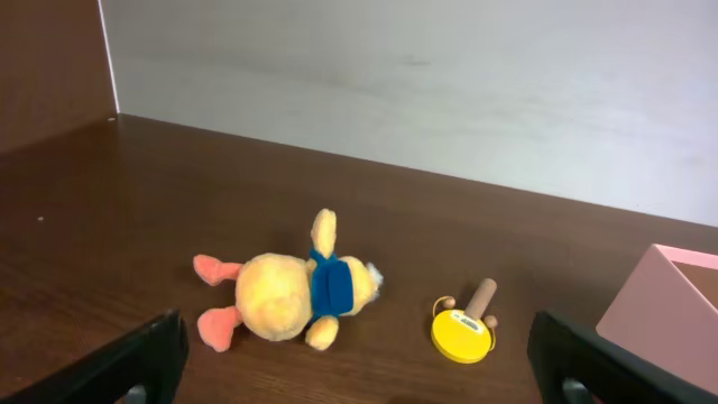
The container seen at x=673, y=303 lies roughly 30.5 centimetres from the fingertips.
The remaining forward travel before the fingers are even with the plush duck seen at x=285, y=294 is 13.9 centimetres.
The yellow disc toy seen at x=462, y=332 has a depth from the camera of 31.5 centimetres.
